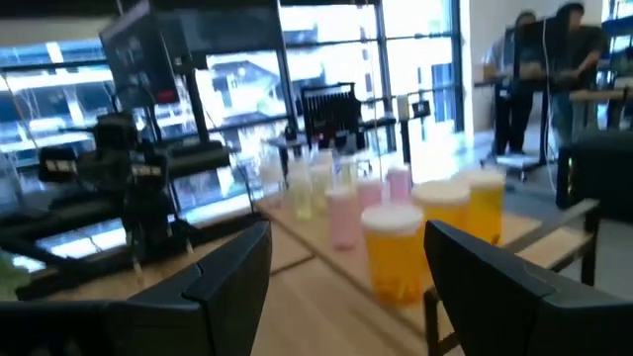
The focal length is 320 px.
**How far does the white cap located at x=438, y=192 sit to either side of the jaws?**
right by 83 millimetres

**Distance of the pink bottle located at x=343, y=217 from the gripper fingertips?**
210 millimetres

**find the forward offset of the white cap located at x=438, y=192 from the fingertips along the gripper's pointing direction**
145 millimetres

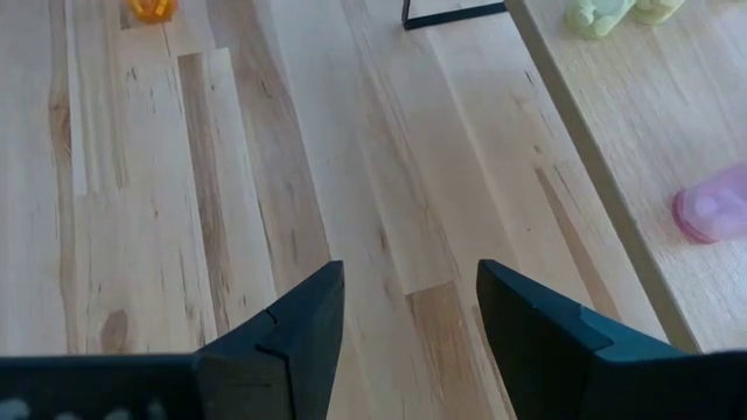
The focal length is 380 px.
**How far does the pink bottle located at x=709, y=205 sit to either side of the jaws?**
right by 106 millimetres

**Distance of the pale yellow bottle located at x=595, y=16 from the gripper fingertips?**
156 millimetres

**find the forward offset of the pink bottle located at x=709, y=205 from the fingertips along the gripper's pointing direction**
31 millimetres

